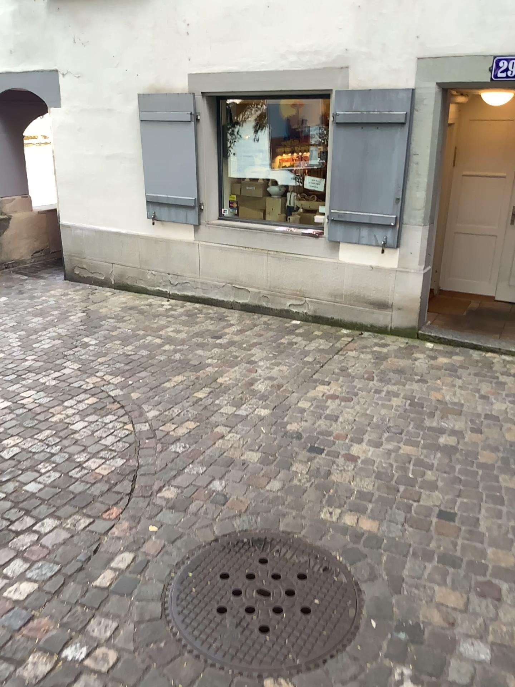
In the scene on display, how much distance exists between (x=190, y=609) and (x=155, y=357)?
8.90 ft

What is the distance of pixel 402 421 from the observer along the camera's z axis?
344cm

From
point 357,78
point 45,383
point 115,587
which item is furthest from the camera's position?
point 357,78

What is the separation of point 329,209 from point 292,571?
3.43 m

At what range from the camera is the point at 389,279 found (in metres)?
4.98

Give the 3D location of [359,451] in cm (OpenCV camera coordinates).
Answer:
(56, 62, 311)

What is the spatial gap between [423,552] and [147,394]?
7.20ft

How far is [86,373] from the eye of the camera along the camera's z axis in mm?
4316

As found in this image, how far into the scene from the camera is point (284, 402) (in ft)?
12.2

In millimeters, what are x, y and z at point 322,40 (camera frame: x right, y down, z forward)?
(536, -2419, 4691)

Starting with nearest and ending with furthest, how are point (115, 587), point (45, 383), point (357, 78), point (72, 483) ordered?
1. point (115, 587)
2. point (72, 483)
3. point (45, 383)
4. point (357, 78)

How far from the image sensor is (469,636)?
1.93 metres

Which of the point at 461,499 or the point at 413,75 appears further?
the point at 413,75

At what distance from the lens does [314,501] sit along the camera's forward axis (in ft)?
8.80

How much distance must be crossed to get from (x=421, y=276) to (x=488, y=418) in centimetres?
173

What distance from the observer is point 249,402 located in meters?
3.74

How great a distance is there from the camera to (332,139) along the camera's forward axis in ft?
15.7

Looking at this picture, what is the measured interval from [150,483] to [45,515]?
503 mm

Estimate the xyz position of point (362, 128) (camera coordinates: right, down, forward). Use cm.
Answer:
(85, -167, 461)

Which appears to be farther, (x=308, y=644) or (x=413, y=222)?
(x=413, y=222)

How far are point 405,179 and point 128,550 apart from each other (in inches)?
139

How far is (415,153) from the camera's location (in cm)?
451

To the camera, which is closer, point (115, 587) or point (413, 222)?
point (115, 587)
